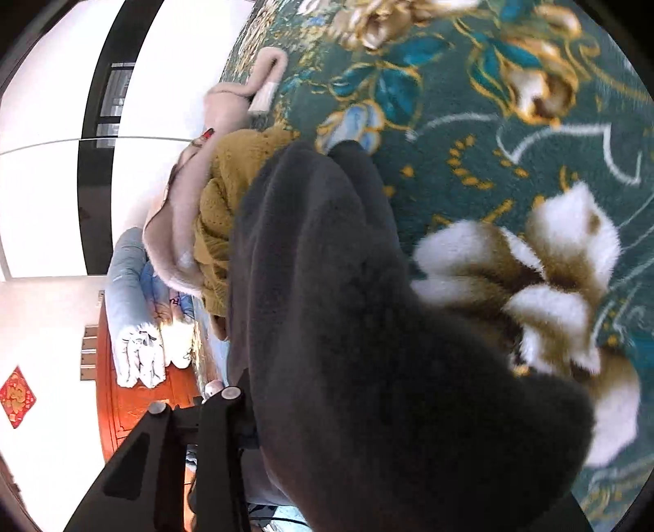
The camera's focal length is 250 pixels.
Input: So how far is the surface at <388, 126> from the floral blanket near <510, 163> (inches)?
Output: Best guess: 2.6 in.
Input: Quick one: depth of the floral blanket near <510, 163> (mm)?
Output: Maybe 65 mm.
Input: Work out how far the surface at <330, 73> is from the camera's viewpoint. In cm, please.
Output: Maybe 14.1 cm.
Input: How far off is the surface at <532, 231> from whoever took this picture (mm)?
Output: Estimated at 63 mm.
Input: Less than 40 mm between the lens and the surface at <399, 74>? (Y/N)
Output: N
